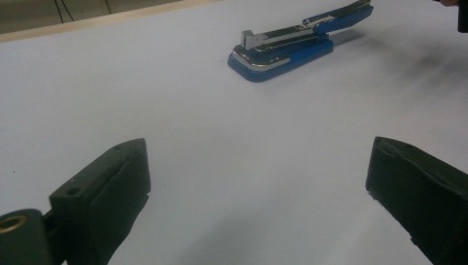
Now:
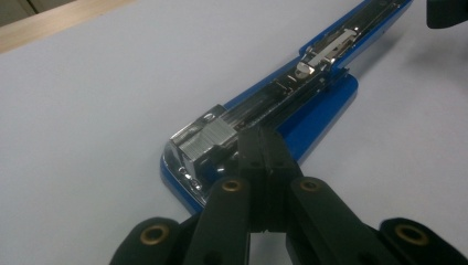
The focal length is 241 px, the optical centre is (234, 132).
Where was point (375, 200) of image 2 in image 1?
[329, 83]
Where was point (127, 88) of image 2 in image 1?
[210, 34]
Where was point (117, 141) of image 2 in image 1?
[206, 51]
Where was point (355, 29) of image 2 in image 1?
[335, 16]
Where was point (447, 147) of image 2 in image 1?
[373, 74]
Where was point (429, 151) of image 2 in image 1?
[363, 74]
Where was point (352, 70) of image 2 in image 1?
[334, 42]
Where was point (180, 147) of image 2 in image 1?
[245, 35]
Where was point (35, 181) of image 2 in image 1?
[168, 58]
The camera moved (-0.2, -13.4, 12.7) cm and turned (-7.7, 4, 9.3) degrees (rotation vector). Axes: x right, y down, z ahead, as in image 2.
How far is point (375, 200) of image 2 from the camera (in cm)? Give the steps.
In image 1: (329, 83)
Lens distortion: small
With the camera's turn undone = (329, 83) rotated by (7.7, -4, -9.3) degrees = (302, 36)
Disparity in y = 36 - 200 = -164 px
Pixels from centre = 36 - 132 = -96 px
Depth = (focal length * move down - pixels from centre * move ahead) / disparity = (241 * (-13.4) - (-96) * 12.7) / (-164) = (-3229.4 - (-1219.2)) / (-164) = -2010.2 / (-164) = 12.3 cm
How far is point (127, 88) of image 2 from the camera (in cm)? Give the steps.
In image 1: (210, 34)
Lens distortion: small
With the camera's turn undone = (210, 34) rotated by (7.7, -4, -9.3) degrees = (171, 0)
Disparity in y = 0 - 88 = -88 px
Pixels from centre = 0 - 132 = -132 px
Depth = (focal length * move down - pixels from centre * move ahead) / disparity = (241 * (-13.4) - (-132) * 12.7) / (-88) = (-3229.4 - (-1676.4)) / (-88) = -1553 / (-88) = 17.6 cm
